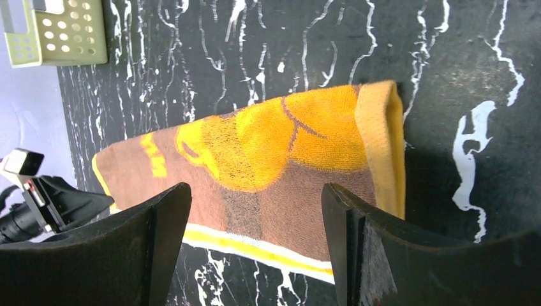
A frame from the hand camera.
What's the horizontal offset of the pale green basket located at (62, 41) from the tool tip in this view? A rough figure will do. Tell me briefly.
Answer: Roughly 26 cm left for the pale green basket.
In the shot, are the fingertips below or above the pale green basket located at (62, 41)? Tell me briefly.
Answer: In the shot, the fingertips are below the pale green basket located at (62, 41).
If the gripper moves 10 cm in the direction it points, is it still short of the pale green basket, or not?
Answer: Yes.
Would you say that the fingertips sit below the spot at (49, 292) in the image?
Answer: No.
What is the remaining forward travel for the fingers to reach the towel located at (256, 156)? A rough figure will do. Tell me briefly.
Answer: It's 5 cm.
